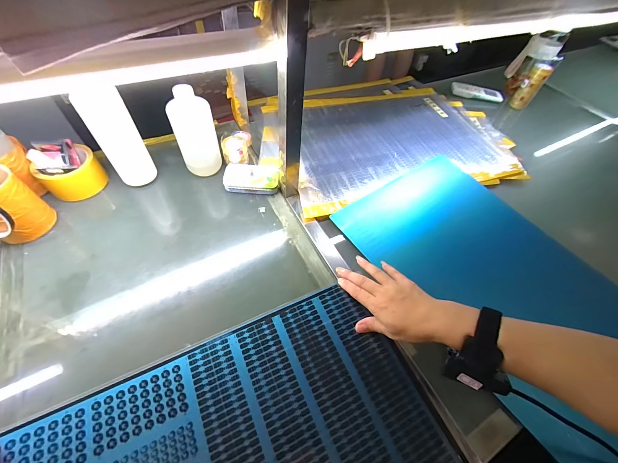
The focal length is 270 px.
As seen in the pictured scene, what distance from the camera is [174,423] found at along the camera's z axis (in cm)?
32.9

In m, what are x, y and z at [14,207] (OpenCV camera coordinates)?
(-0.440, -0.036, 0.406)

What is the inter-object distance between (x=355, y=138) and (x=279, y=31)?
0.37 m

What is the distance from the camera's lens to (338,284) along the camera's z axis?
45.2cm

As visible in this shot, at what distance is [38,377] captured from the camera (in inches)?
13.83

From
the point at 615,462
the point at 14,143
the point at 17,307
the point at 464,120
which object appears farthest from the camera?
the point at 464,120

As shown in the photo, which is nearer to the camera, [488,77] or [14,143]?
[14,143]

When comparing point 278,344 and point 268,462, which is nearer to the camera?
point 268,462

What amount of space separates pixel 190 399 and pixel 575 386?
0.41 m

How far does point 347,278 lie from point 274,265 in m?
0.13

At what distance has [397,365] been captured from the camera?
1.275ft

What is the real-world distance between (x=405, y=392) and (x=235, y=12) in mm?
689

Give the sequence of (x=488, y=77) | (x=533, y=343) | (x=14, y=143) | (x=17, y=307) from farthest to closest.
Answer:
(x=488, y=77) → (x=14, y=143) → (x=17, y=307) → (x=533, y=343)

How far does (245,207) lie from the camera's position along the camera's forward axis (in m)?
0.53

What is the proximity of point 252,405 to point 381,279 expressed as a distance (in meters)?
0.25

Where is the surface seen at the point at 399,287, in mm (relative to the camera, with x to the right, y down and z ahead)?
(132, 81, 394)

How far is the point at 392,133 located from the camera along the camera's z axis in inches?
27.30

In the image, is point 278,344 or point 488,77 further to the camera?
point 488,77

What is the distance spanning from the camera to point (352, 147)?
2.127 ft

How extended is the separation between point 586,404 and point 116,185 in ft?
2.46

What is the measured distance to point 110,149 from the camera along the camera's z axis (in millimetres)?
476

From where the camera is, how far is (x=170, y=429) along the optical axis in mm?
326

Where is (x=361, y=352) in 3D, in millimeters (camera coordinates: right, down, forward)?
(76, 176, 396)
